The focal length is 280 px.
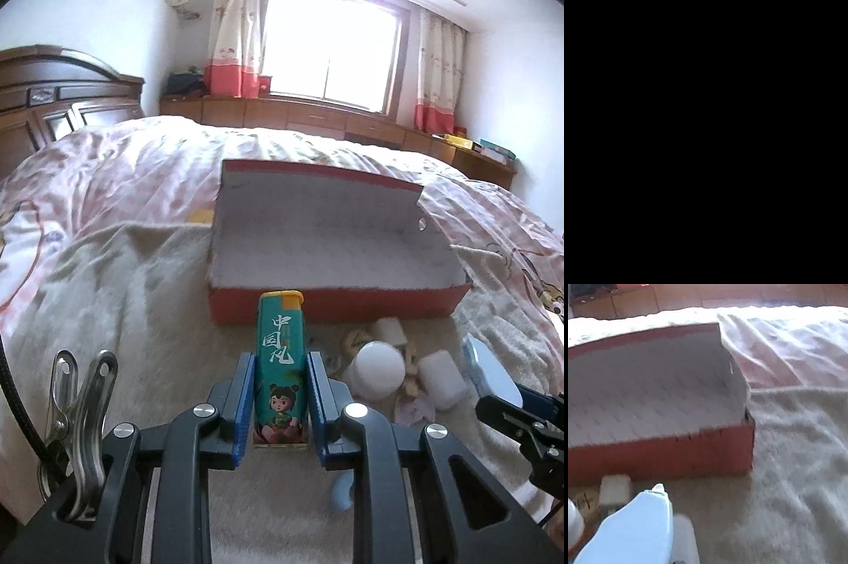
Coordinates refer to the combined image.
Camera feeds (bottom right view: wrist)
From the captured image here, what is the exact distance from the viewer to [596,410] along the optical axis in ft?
1.140

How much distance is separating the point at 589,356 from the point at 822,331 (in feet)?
1.521

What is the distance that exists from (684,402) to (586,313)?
2.398 metres

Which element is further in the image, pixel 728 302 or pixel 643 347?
pixel 728 302

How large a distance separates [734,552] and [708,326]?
0.248 m

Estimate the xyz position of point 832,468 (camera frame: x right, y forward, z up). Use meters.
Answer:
(0.122, 0.243, -0.033)

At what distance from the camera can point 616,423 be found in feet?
1.030

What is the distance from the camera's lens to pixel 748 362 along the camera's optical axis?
434mm

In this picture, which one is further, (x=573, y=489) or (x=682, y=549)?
(x=573, y=489)

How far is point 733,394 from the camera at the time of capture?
331 mm

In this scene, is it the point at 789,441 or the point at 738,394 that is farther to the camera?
the point at 738,394

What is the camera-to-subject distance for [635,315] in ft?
7.541

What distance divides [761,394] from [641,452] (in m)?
0.191

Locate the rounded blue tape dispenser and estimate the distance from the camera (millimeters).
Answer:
(625, 553), 100 millimeters

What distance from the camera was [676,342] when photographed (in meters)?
0.329

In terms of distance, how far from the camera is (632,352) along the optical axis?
332mm

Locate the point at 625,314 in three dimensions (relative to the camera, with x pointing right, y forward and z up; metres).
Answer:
(-0.654, 2.289, 1.029)

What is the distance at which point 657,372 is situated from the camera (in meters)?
0.353
